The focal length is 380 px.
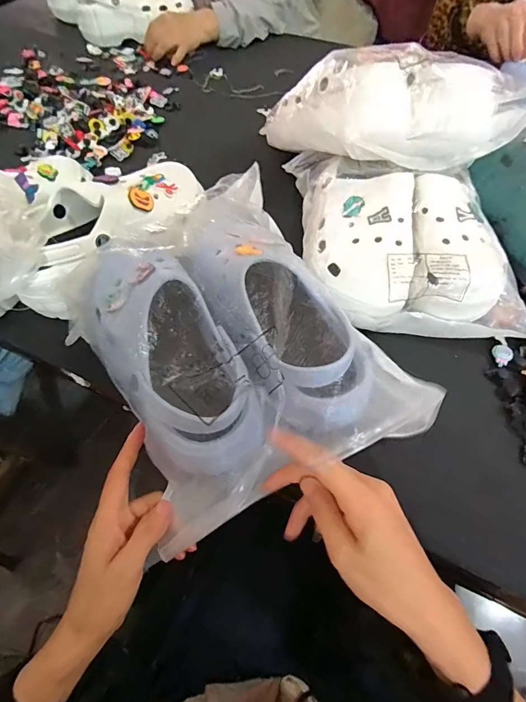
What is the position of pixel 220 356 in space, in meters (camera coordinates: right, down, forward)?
(-0.034, 0.005, 0.304)

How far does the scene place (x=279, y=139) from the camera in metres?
0.584

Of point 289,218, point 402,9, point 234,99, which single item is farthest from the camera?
point 402,9

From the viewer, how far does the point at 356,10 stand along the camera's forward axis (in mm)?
1876

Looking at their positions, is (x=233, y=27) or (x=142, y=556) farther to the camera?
(x=233, y=27)

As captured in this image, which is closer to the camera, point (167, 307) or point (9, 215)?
point (167, 307)

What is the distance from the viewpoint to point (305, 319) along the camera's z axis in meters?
0.319

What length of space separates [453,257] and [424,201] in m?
0.077

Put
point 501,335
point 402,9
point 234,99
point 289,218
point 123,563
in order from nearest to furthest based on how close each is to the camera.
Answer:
point 123,563, point 501,335, point 289,218, point 234,99, point 402,9

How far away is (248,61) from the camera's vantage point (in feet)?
2.796

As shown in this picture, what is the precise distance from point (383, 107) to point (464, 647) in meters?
0.510

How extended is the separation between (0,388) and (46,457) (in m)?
0.505

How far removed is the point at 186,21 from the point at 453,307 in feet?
2.711

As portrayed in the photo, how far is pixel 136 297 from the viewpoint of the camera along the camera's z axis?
1.096 ft

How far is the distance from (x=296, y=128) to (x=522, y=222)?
31.0 centimetres

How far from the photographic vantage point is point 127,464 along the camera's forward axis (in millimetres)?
311

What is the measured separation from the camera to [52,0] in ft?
3.000

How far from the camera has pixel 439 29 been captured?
32.71 inches

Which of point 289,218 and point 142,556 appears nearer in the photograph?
point 142,556

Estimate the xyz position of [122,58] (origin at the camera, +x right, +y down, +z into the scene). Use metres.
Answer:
(-0.295, -0.613, 0.839)

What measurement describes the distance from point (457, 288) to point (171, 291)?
0.903 feet

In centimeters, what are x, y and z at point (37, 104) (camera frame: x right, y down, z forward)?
(-39.6, -43.1, 69.9)

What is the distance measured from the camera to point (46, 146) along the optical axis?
622 millimetres
